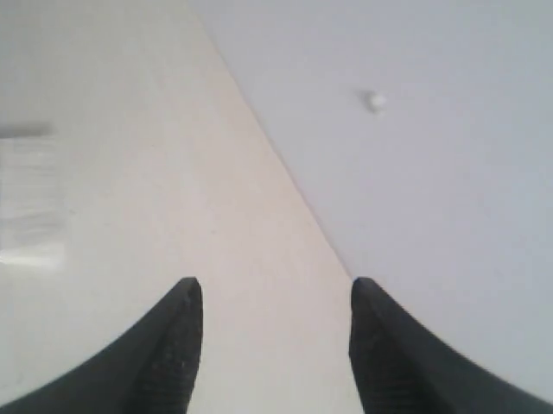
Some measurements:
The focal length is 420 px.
**what's the real distance point (256,162) to point (468,67)
I need it in centimeters. No need to be exact. Answer in JSON.**
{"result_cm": 23}

**what's the real distance point (73,267) to point (247,129)
I need it in centimeters. No need to be exact. Answer in JSON.**
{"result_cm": 25}

**what's the real distance point (251,308) to point (462,108)
I need it in centimeters. No need to be exact. Answer in JSON.**
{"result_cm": 23}

**What's the distance to point (462,108) from the camera position in centimeters? No need to be exact. Answer in JSON.**
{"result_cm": 32}

